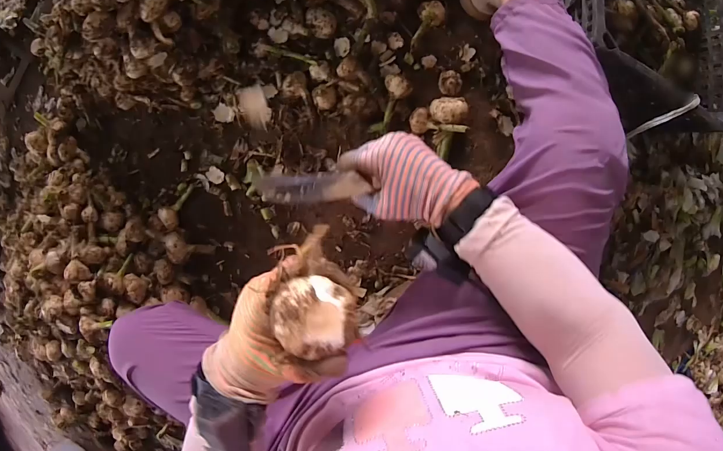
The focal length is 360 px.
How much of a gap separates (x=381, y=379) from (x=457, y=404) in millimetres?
92

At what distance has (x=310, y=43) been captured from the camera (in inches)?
21.97

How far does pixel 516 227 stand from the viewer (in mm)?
295

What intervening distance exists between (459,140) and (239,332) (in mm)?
463

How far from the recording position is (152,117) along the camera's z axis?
0.613 m

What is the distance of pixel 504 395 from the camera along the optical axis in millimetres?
218

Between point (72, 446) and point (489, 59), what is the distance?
1494 millimetres

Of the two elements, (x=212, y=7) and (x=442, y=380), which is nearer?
(x=442, y=380)

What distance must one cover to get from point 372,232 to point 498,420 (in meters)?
0.443

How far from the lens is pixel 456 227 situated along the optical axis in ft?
1.037

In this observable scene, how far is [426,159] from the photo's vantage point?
13.04 inches

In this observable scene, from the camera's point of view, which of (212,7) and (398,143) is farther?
(212,7)

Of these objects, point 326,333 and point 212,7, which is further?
point 212,7

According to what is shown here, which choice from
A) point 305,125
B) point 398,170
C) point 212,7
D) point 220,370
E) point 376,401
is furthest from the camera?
point 305,125

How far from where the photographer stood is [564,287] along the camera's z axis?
0.262 m

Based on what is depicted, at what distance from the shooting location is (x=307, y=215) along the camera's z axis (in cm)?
63.6

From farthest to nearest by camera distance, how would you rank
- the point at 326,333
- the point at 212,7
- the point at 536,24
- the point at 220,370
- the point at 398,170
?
the point at 212,7
the point at 536,24
the point at 398,170
the point at 220,370
the point at 326,333

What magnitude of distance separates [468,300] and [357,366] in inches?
5.24

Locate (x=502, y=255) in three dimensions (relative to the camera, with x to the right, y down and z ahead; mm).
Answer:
(124, 27, 295)

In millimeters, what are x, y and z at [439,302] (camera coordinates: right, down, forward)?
(85, 83, 375)

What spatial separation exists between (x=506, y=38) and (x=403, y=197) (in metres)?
0.289

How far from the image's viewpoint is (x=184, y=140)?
622 millimetres

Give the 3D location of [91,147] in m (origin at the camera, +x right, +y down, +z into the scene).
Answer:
(-0.613, -0.173, 0.627)
